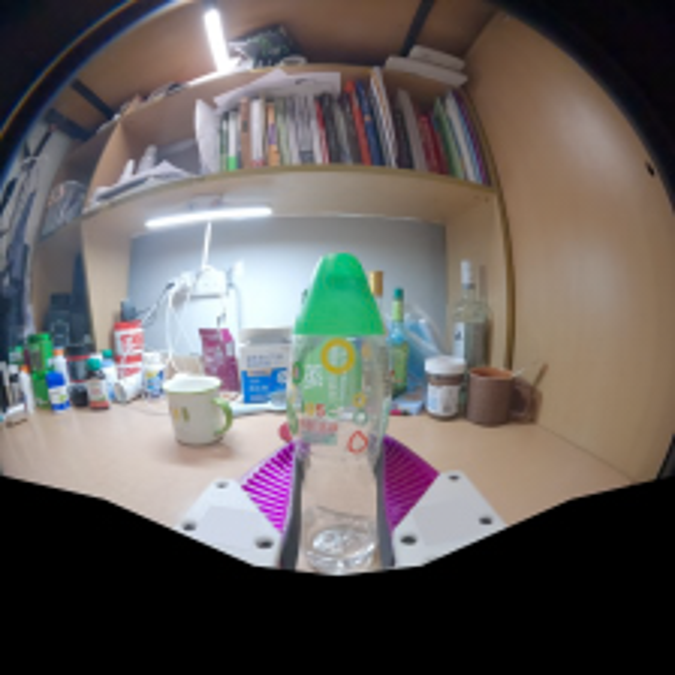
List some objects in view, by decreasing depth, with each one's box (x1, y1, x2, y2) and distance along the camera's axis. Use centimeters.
- purple package: [199, 328, 241, 392], 56.5 cm
- clear glass bottle: [452, 259, 491, 368], 51.3 cm
- book: [416, 111, 440, 172], 44.8 cm
- book: [392, 105, 413, 169], 42.2 cm
- book: [398, 90, 428, 172], 41.3 cm
- book: [356, 81, 386, 166], 40.4 cm
- brown mug: [467, 368, 536, 425], 38.6 cm
- white mug: [163, 377, 232, 446], 32.8 cm

